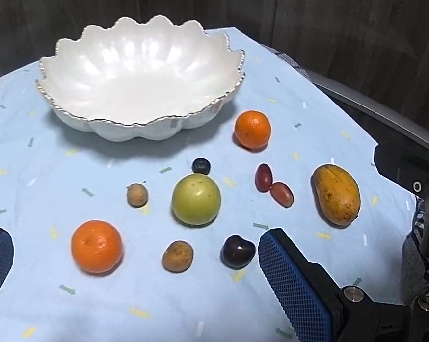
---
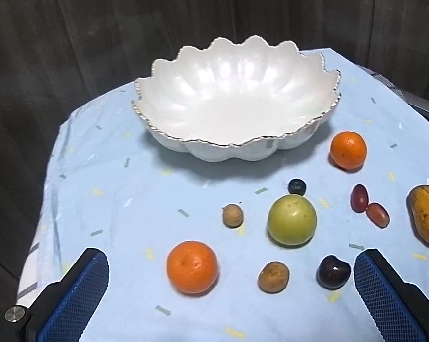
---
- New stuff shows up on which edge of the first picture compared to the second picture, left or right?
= right
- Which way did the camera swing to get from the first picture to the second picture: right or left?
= left
